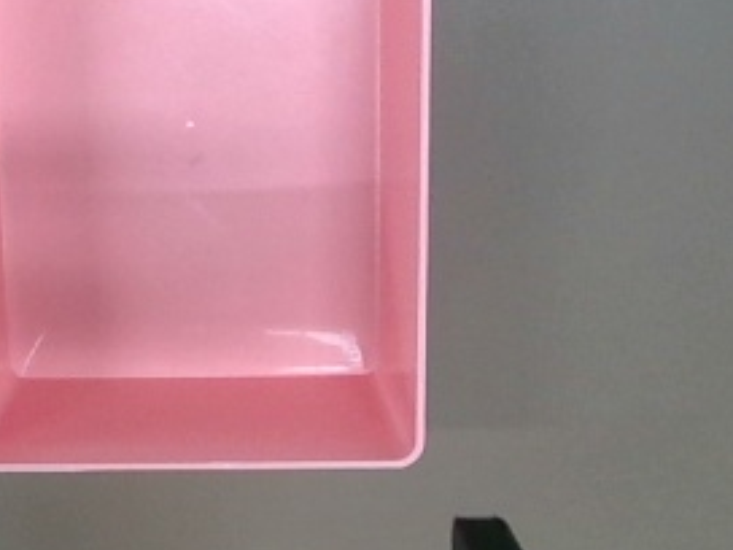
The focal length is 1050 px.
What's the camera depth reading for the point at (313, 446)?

~552 mm

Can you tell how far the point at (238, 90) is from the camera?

~579 mm

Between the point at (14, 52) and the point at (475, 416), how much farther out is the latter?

~88 mm

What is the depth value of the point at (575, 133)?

~607 mm

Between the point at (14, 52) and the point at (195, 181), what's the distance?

~127 mm

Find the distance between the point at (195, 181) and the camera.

~591 mm

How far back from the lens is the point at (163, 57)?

~569 mm

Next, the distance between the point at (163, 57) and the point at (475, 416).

~281 mm

